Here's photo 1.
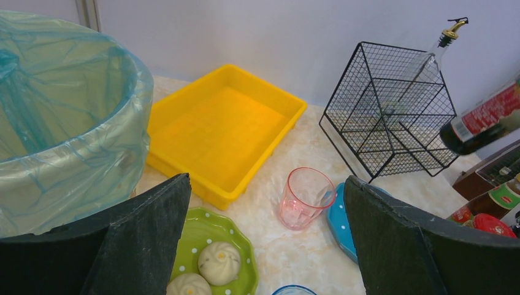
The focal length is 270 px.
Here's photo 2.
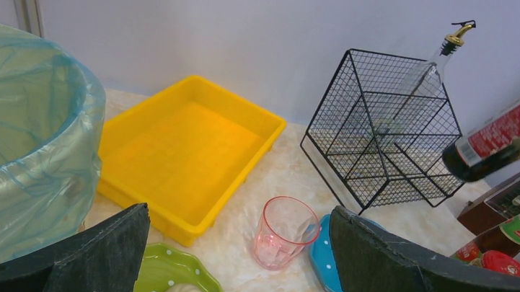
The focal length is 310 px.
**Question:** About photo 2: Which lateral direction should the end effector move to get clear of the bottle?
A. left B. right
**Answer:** A

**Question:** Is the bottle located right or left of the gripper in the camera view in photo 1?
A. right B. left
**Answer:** A

